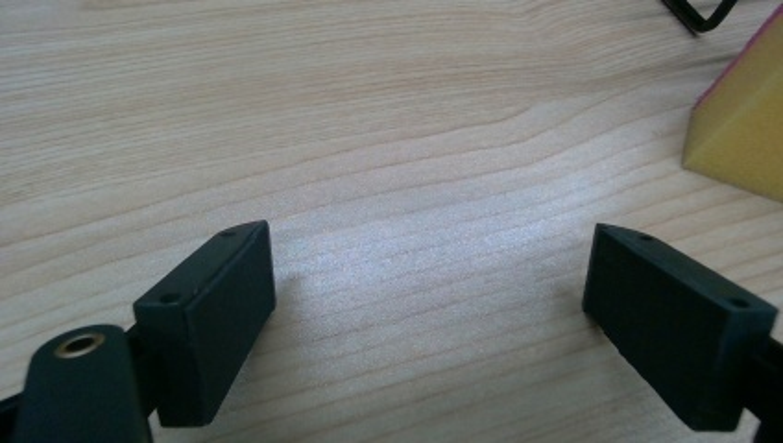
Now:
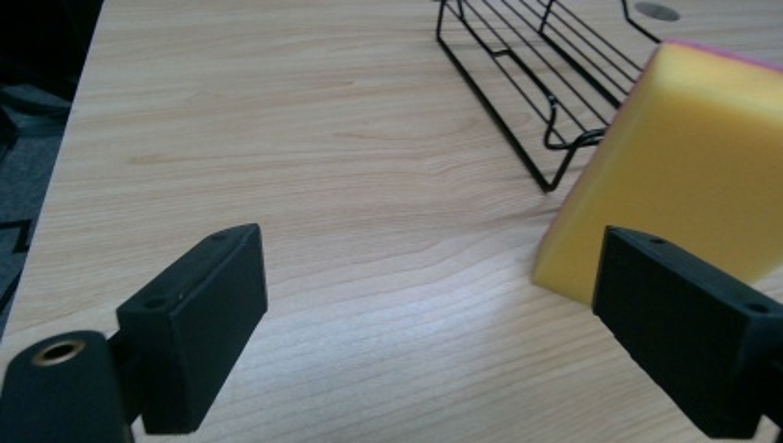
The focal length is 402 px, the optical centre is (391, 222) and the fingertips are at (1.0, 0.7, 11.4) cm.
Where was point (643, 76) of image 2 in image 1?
out of view
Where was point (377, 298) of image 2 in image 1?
[438, 189]
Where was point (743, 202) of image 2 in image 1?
out of view
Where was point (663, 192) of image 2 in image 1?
out of view
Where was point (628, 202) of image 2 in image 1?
out of view
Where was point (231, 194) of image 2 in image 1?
[221, 47]
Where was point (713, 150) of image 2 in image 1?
out of view
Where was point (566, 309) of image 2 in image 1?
[744, 208]
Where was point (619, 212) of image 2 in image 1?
out of view
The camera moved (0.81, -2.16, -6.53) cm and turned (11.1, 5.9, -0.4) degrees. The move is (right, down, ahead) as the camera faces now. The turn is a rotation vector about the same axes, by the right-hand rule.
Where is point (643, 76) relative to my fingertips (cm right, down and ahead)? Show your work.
Match in image 1: out of view, so can't triangulate
Depth ≈ 12.9 cm
Right of the camera = (x - centre x) · depth / focal length = (643 - 391) · 12.9 / 402 = 8.1 cm
Down from the camera = (y - centre y) · depth / focal length = (76 - 222) · 12.9 / 402 = -4.7 cm
From the fingertips = (right, down, depth) - fingertips = (8.1, -4.7, 12.9) - (1.0, 0.7, 11.4) = (7.1, -5.4, 1.5) cm
If I closed now, would that point be between the fingertips? no
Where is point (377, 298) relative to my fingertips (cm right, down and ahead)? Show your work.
Match in image 1: (438, 189)
Lens distortion: small
Corrected for the turn = (438, 189) rotated by (-11.1, -5.9, 0.4) degrees = (396, 267)
Disparity in y = 267 - 298 = -31 px
Pixels from centre = 267 - 222 = 45 px
Depth = (focal length · move down - pixels from centre · move ahead) / disparity = (402 · (-2.16) - 45 · (-6.53)) / (-31) = (-868.32 - (-293.85)) / (-31) = -574.47 / (-31) = 18.5 cm
Right of the camera = (x - centre x) · depth / focal length = (377 - 391) · 18.5 / 402 = -0.6 cm
Down from the camera = (y - centre y) · depth / focal length = (298 - 222) · 18.5 / 402 = 3.5 cm
From the fingertips = (right, down, depth) - fingertips = (-0.6, 3.5, 18.5) - (1.0, 0.7, 11.4) = (-1.6, 2.8, 7.1) cm
If I closed now, would that point be between the fingertips? no
